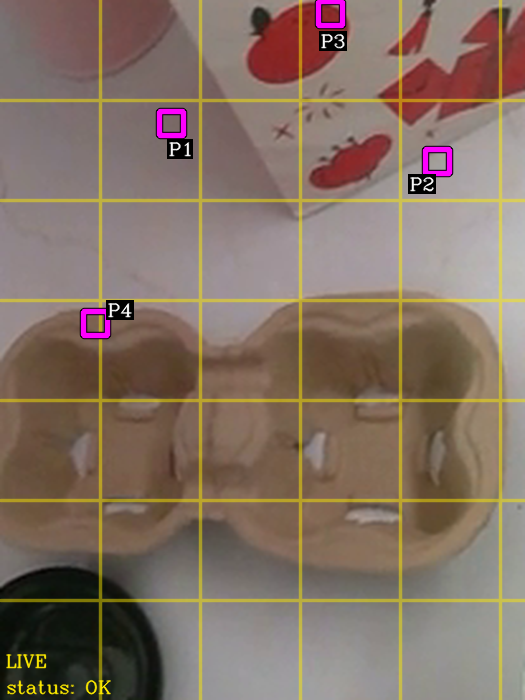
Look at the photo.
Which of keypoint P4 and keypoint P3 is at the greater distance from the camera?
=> keypoint P4
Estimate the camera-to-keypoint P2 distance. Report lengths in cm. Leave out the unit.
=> 44.6
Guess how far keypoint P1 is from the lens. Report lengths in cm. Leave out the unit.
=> 49.9
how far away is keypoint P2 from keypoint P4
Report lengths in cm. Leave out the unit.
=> 16.5
